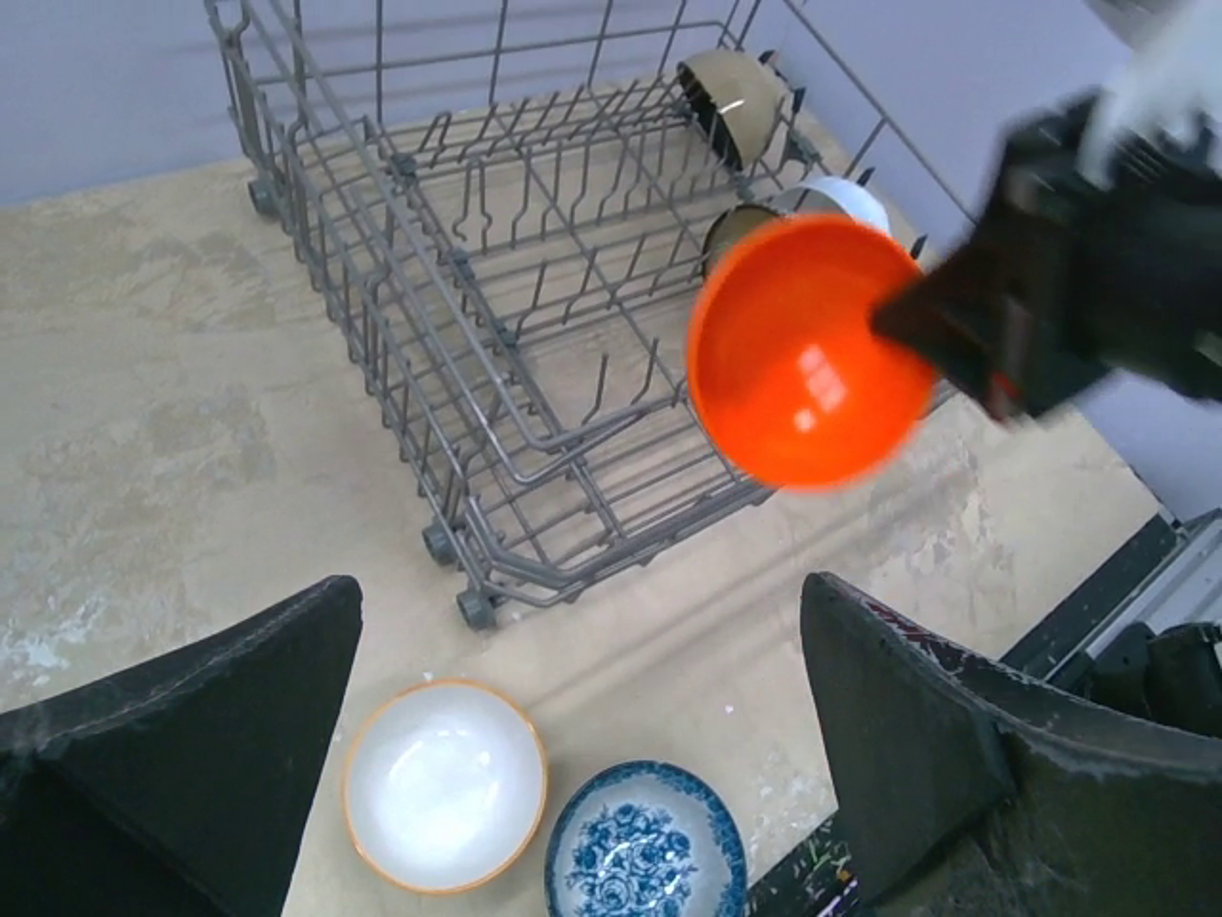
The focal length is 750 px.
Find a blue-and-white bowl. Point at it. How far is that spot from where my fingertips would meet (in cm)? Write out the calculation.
Where the fingertips would meet: pixel (579, 590), depth ≈ 14.8 cm
Blue-and-white bowl: pixel (646, 845), depth ≈ 46.5 cm
Ahead = object depth − fingertip depth = 46.5 − 14.8 = 31.7 cm
Right of the fingertips ≈ 2.4 cm
Down from the fingertips ≈ 21.4 cm
Total distance = √(ahead² + right² + down²) = √(31.7² + 2.4² + 21.4²) = 38.3 cm
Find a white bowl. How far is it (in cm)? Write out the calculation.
Pixel: (447, 765)
Edges: (344, 787), (545, 787)
Size in pixels = 545 − 344 = 201 px
Physical size ≈ 11.3 cm
Depth = focal length × physical size ÷ size in pixels = 750 × 11.3 ÷ 201 = 42.2 cm
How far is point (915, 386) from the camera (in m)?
0.33
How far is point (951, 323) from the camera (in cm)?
28.9
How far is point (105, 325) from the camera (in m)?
0.54
